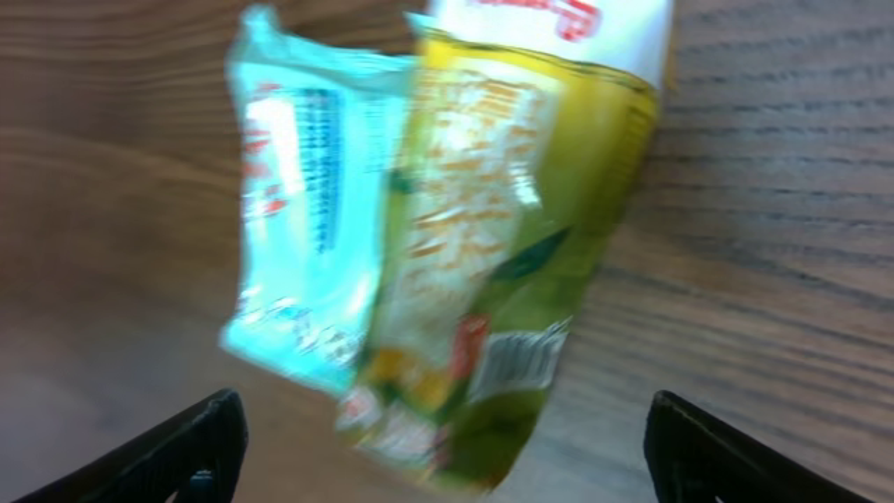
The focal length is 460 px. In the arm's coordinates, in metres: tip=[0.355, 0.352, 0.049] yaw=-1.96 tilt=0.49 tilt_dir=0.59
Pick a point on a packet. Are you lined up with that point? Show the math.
Packet: pixel (535, 112)
Where the gripper would land: (470, 383)
Error right in the image ≈ 0.013 m
Error up in the image ≈ 0.064 m
Image right, in the arm's axes = (cos(yaw), sin(yaw)) = (cos(-1.96), sin(-1.96)) = (-0.379, -0.925)
Image up, in the arm's axes = (-sin(yaw), cos(yaw)) = (0.925, -0.379)
Move = error right * image right + error up * image up = 0.013 * (-0.379, -0.925) + 0.064 * (0.925, -0.379) = (0.054, -0.036) m
Target = tip + move = (0.355, 0.352) + (0.054, -0.036) = (0.409, 0.316) m
Distance to move = sqrt(0.054^2 + (-0.036)^2) = 0.065 m
Lined up (within 0.02 m)? 0.065 >= 0.02, so no
